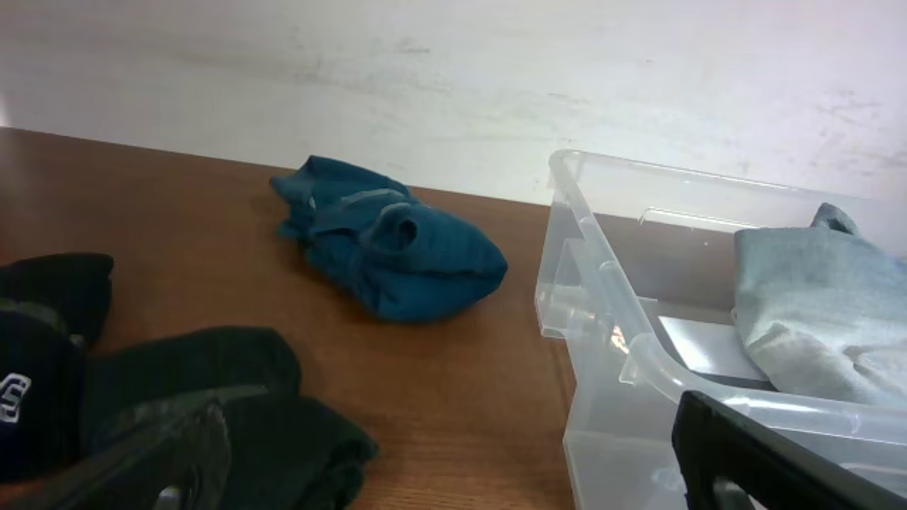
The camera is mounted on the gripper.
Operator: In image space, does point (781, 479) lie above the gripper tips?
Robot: no
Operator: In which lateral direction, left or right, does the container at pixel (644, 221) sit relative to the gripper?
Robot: right
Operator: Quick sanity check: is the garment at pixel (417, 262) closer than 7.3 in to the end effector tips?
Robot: no
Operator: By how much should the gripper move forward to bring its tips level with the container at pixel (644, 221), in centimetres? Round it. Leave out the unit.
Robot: 32
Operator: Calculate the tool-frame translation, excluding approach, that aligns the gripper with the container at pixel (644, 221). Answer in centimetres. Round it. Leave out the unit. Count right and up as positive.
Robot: (17, -8)
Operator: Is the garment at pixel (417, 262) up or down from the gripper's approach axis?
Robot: down
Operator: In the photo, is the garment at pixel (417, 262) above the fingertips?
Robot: yes
